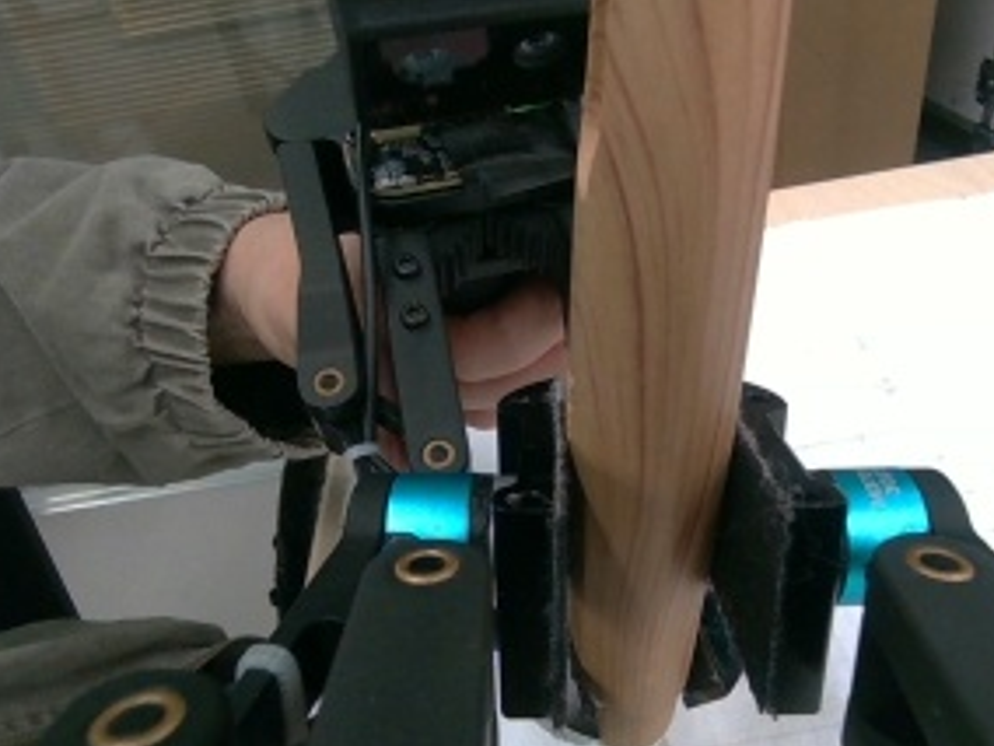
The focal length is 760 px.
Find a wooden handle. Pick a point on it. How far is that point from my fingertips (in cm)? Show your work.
Where the fingertips would meet: pixel (617, 459), depth ≈ 11.2 cm
Wooden handle: pixel (687, 50), depth ≈ 6.7 cm
Ahead = object depth - fingertip depth = 6.7 - 11.2 = -4.5 cm
Right of the fingertips ≈ 0.3 cm
Down from the fingertips ≈ -3.9 cm
Total distance = √(ahead² + right² + down²) = √((-4.5)² + 0.3² + (-3.9)²) = 6.0 cm
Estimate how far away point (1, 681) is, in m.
0.323
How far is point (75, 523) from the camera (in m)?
1.375
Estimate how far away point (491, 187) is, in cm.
14.7
